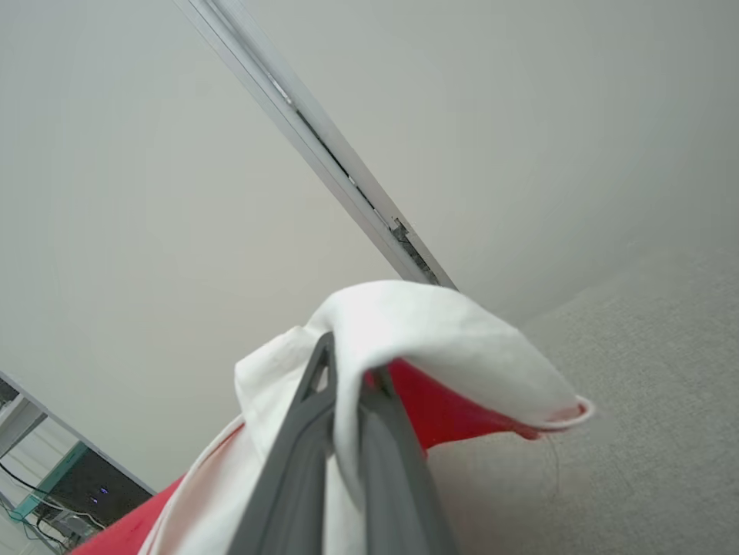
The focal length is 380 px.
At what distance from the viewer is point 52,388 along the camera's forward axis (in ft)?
2.830

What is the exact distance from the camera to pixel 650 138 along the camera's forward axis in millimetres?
545

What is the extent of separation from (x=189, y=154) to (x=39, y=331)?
587 mm

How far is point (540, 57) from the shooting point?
52.4 centimetres

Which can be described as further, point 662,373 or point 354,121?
point 354,121

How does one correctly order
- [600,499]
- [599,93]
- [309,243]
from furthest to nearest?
[309,243] → [599,93] → [600,499]

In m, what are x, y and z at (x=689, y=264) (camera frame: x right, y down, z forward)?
(0.304, -0.013, 0.376)

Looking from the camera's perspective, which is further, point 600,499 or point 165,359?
point 165,359

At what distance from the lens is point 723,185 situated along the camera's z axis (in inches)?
21.93

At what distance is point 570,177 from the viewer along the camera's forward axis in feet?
1.909

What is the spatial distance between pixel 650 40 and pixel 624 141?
0.127 meters

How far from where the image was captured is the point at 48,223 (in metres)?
0.673

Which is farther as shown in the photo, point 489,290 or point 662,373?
point 489,290

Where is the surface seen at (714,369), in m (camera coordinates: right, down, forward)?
(0.235, 0.063, 0.268)

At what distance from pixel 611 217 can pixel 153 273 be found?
0.800 m

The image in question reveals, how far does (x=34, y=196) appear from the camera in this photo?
2.129 feet

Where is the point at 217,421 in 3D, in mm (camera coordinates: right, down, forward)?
(-348, 329, 843)

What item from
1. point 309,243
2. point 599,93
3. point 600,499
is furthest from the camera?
point 309,243

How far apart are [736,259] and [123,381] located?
41.19 inches

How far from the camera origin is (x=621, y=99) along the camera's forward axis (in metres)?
0.531

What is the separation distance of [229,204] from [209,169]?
0.212 feet

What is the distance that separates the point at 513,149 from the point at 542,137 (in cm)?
4.1

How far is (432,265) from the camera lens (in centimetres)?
66.9
